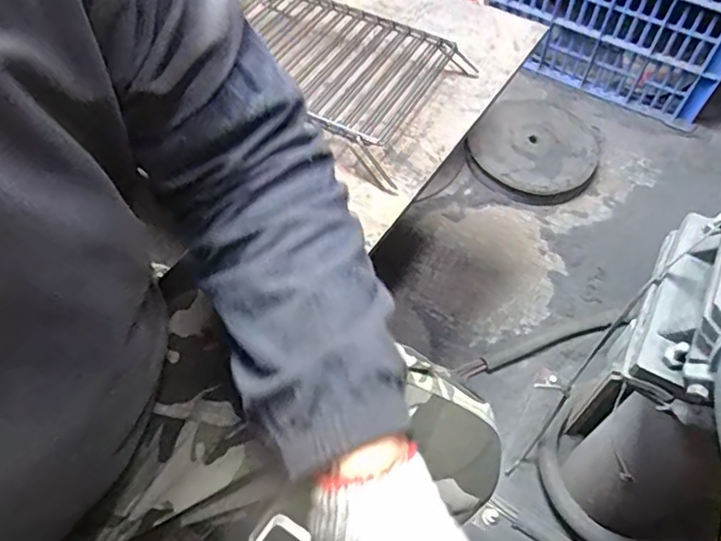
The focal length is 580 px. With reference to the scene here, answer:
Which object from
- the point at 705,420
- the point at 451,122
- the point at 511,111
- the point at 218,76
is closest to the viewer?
the point at 218,76

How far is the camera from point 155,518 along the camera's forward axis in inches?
18.41

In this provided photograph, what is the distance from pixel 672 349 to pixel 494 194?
808 mm

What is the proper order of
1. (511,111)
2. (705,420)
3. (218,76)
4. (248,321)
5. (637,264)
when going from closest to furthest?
(218,76)
(248,321)
(705,420)
(637,264)
(511,111)

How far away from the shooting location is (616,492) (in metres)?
0.781

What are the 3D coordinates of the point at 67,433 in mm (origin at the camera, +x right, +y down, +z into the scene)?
(-156, 87, 320)

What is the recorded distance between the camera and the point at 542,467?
0.870 metres

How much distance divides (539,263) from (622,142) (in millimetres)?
433

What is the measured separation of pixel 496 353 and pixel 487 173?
42.6 centimetres

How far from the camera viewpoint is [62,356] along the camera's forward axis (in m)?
0.291

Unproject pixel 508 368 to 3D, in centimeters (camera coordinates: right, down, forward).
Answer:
(26.1, 17.2, 100.6)

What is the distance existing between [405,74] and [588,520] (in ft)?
2.161

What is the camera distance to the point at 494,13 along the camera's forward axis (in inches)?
29.66

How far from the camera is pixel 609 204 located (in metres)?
1.240

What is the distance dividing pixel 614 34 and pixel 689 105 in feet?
0.891

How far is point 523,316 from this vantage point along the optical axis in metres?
1.077

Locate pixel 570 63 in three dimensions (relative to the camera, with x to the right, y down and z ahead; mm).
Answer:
(527, -518, 1427)

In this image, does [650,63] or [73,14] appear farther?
[650,63]

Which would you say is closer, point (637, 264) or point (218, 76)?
point (218, 76)

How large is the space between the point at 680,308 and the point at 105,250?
0.446m

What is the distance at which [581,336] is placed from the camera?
102.1cm

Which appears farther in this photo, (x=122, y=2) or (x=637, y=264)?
(x=637, y=264)

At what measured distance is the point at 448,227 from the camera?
119.9 cm
